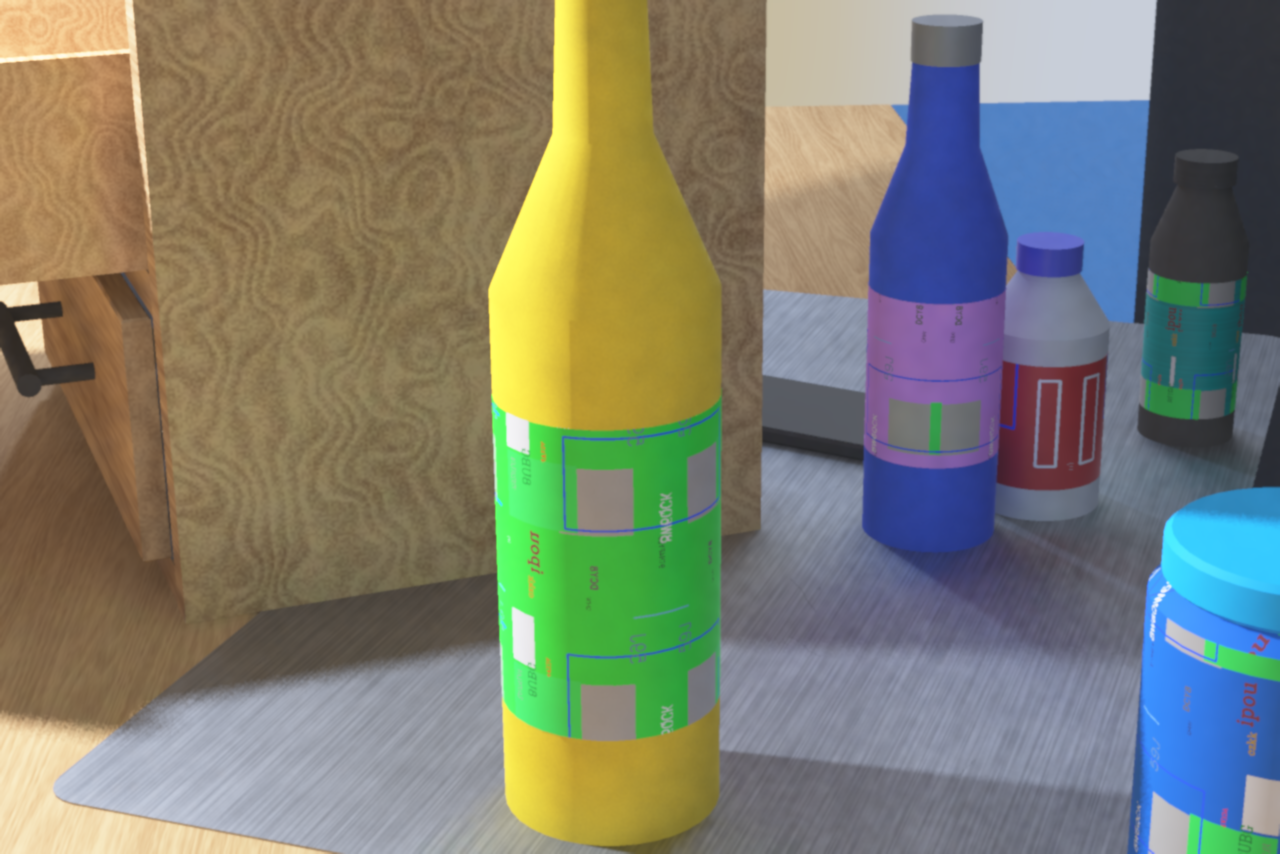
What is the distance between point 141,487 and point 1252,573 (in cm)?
48.3

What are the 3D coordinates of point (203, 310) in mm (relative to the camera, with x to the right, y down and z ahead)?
(-174, -46, 881)

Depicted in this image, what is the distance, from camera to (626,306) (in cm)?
68.7

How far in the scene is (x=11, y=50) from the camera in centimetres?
113.8

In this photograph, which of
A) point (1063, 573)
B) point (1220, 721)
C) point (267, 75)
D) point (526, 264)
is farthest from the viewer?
point (1063, 573)

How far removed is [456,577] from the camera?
0.960 metres

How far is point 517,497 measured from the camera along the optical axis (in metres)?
0.721

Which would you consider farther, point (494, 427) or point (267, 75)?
point (267, 75)

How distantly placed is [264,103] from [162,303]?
0.291 feet

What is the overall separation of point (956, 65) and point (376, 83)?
0.242 m

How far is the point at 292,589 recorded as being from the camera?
3.062 feet

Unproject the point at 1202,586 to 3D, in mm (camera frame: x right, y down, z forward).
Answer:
(161, 46, 635)

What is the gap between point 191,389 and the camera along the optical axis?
889mm

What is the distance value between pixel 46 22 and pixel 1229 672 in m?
0.750

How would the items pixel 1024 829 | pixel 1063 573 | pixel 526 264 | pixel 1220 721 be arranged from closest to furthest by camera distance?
pixel 1220 721
pixel 526 264
pixel 1024 829
pixel 1063 573

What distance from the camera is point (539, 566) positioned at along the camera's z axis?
723mm

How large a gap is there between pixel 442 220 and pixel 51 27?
0.347m

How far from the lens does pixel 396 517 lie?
3.086ft

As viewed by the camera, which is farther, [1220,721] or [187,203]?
[187,203]

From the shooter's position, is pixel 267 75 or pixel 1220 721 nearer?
pixel 1220 721

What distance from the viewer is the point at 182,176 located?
33.87 inches

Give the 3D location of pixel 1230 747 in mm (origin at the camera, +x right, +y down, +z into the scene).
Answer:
(170, 92, 636)

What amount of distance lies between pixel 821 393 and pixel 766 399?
0.101 feet
